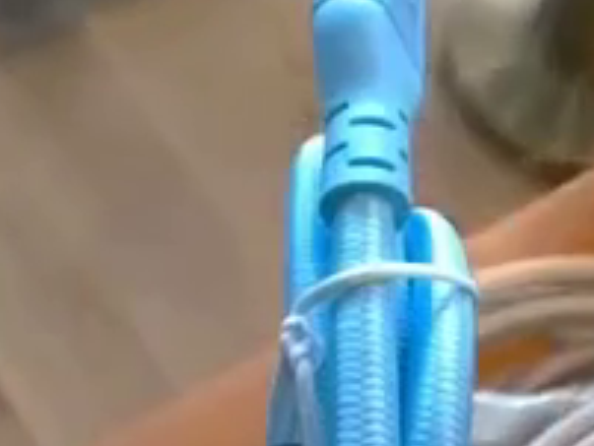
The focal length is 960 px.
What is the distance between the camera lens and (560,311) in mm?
242

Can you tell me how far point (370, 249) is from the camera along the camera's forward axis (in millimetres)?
103

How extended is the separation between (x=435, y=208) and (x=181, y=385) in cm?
10.4

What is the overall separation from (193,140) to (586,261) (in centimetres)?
14.9

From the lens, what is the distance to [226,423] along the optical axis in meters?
0.23

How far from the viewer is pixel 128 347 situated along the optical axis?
0.30 meters

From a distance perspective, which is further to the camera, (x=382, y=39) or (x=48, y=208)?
(x=48, y=208)

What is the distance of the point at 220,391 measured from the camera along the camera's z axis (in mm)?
233

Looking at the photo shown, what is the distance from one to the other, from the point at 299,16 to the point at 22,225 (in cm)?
12.5

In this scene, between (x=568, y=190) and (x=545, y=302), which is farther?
(x=568, y=190)

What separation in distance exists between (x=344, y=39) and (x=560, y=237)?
0.16 meters

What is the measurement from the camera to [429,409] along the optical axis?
9.4 cm

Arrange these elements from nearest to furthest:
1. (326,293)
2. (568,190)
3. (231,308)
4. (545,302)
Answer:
(326,293) → (545,302) → (568,190) → (231,308)

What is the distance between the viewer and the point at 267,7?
360 mm

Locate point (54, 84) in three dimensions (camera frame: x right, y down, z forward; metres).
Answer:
(-0.085, -0.048, 0.345)

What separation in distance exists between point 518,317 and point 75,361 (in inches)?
5.59

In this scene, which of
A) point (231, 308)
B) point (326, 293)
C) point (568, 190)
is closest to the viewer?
point (326, 293)

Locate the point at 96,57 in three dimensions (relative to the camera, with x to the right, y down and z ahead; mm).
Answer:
(-72, -58, 350)

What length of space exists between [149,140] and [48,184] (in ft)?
0.12

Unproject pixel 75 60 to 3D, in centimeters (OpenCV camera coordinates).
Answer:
(-7.9, -5.7, 35.0)

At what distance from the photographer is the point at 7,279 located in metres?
0.31

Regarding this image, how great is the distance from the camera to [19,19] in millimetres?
356
